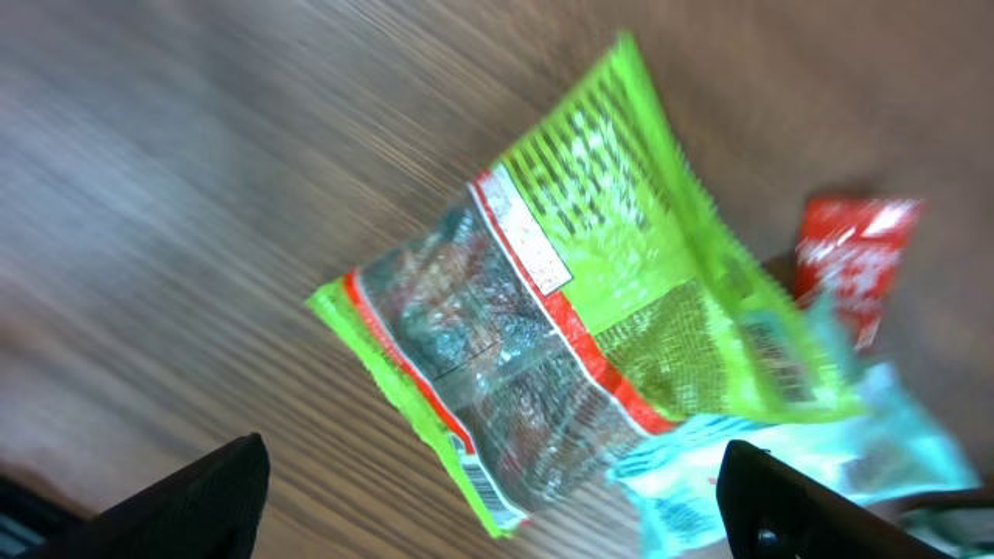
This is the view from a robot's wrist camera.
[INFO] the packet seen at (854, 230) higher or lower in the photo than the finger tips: Higher
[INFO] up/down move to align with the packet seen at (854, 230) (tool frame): Up by 0.009 m
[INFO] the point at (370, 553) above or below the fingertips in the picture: Below
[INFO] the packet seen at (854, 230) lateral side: Right
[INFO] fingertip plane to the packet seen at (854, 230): 0.108 m
